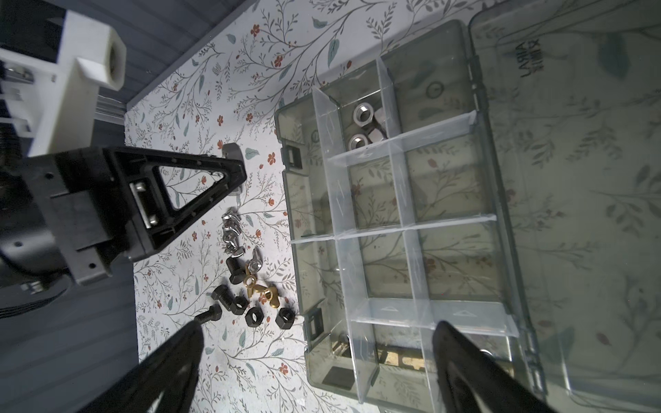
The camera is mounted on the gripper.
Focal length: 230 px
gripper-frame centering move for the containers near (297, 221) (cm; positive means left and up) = [2.4, -5.8]
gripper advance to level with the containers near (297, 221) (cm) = 17.7
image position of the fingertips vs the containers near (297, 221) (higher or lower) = lower
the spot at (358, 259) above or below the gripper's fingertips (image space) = above
